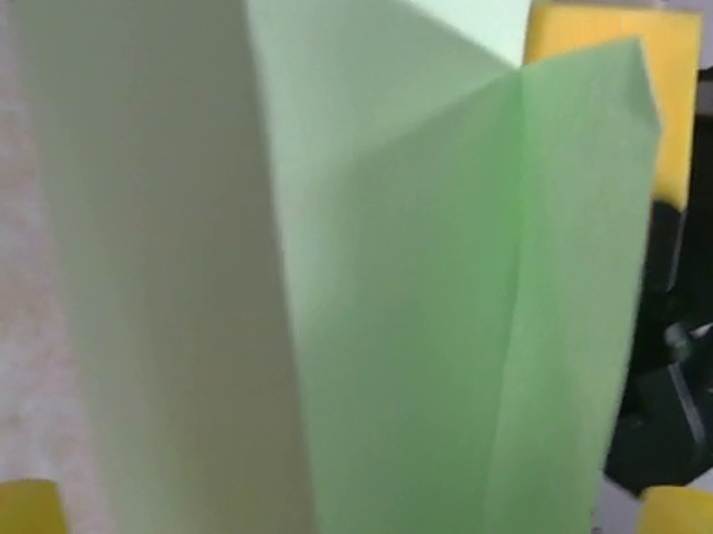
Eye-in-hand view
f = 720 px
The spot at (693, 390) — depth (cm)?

26.4 cm

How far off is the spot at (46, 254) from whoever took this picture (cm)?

54.5 cm

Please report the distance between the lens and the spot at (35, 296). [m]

0.515 m

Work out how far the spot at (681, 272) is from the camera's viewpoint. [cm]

16.2 cm

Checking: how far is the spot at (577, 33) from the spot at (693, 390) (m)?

0.200 m

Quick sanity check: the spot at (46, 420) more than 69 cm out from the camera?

no

